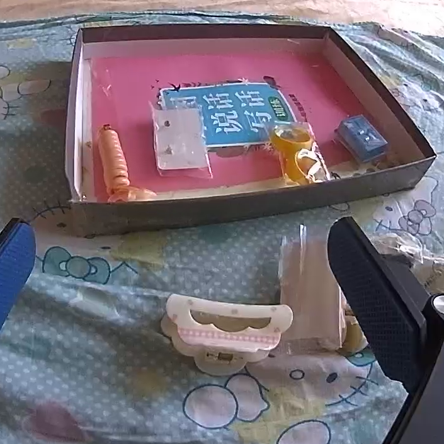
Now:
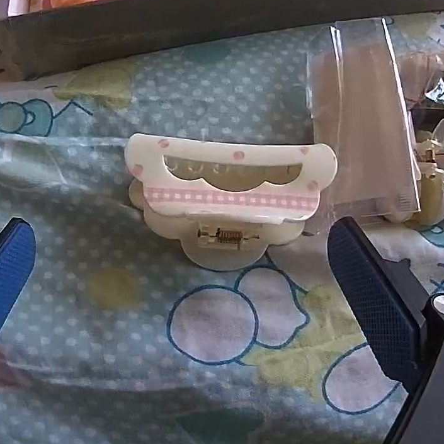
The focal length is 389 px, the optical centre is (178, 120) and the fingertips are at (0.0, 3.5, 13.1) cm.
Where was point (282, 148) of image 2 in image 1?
[260, 307]
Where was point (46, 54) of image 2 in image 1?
[104, 225]
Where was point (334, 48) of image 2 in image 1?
[300, 240]
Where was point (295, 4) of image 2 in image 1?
[277, 203]
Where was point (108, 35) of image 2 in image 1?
[149, 218]
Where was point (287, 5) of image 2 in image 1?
[272, 203]
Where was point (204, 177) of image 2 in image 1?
[213, 323]
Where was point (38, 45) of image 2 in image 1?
[100, 220]
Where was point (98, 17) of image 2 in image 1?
[147, 211]
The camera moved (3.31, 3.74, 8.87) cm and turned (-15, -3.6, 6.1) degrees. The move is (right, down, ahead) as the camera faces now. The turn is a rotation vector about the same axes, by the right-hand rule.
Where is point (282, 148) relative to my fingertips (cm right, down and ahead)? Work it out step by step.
Match in image 1: (260, 307)
Lens distortion: too large to triangulate
Depth by eye ~ 13.6 cm
Right of the camera = (x - centre x) * depth / focal length = (282 - 178) * 13.6 / 389 = 3.6 cm
Down from the camera = (y - centre y) * depth / focal length = (148 - 120) * 13.6 / 389 = 1.0 cm
Offset = (right, down, depth) - fingertips = (3.6, 1.0, 13.6) - (0.0, 3.5, 13.1) = (3.6, -2.5, 0.5) cm
Between the fingers? no
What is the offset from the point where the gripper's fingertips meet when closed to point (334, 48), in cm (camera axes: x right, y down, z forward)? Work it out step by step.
Match in image 1: (300, 240)
Lens distortion: too large to triangulate
Depth by eye ~ 16.0 cm
Right of the camera ~ 6.9 cm
Down from the camera ~ -3.2 cm
Offset = (right, down, depth) - fingertips = (6.9, -3.2, 16.0) - (0.0, 3.5, 13.1) = (6.9, -6.7, 2.9) cm
Between the fingers? no
